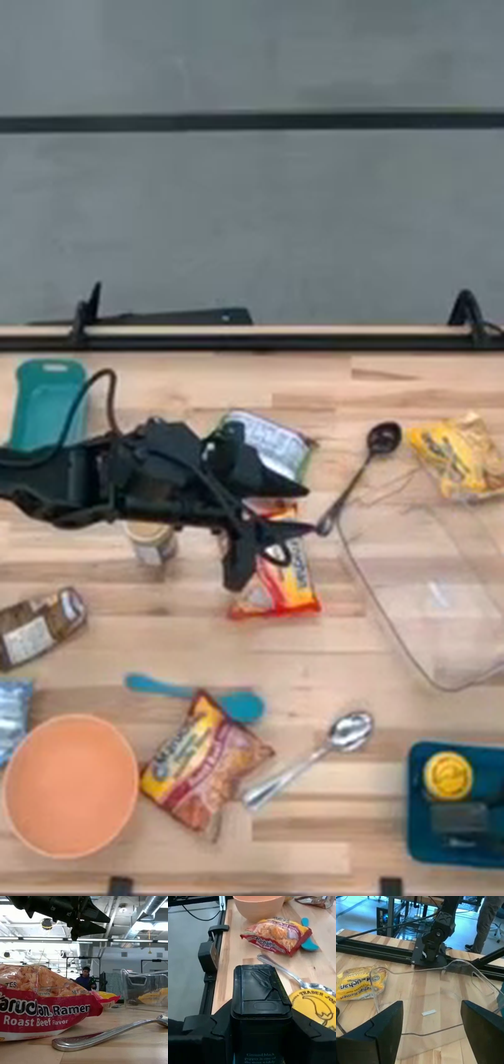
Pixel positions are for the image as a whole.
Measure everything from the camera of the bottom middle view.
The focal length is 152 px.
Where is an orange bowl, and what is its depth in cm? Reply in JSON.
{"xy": [257, 905], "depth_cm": 38.0}
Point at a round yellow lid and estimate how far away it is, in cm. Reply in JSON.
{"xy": [321, 1012], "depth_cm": 11.1}
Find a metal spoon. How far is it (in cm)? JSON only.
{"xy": [287, 972], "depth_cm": 28.8}
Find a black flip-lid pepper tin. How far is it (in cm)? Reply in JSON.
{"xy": [260, 997], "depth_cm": 8.2}
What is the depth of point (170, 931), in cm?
237.7
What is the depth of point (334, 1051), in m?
0.045
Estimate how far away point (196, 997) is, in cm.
139.2
